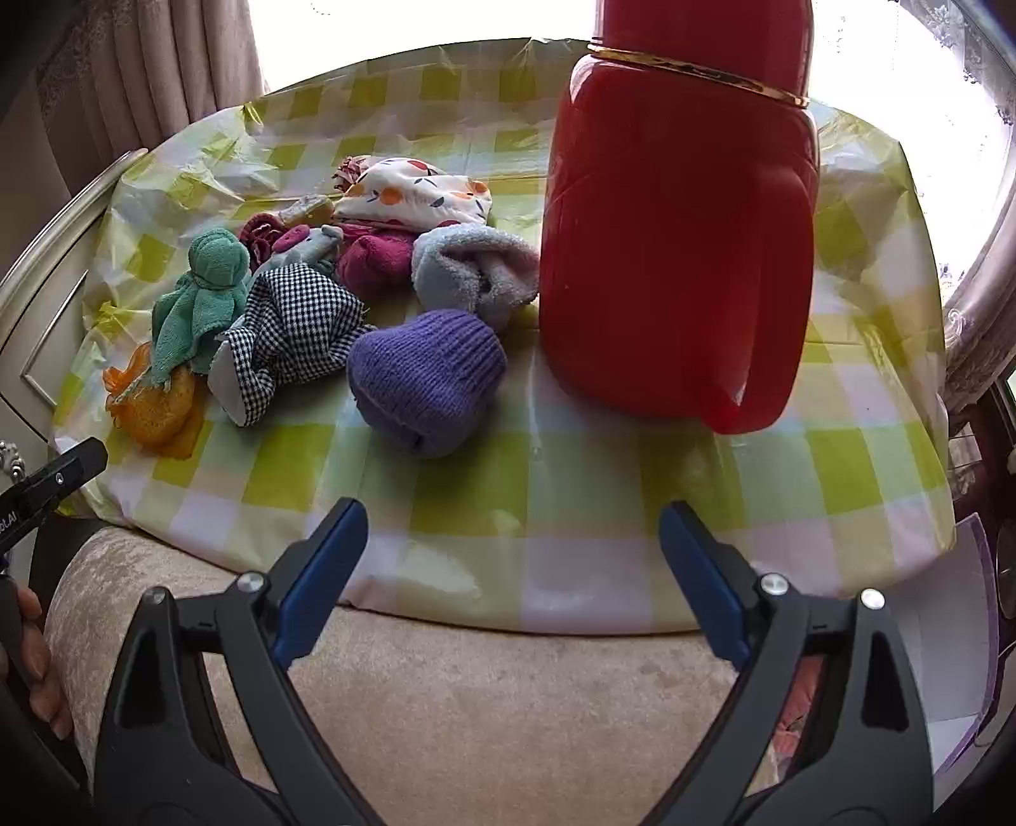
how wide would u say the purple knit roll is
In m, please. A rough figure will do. 0.08 meters.
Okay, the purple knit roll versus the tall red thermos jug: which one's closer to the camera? The tall red thermos jug.
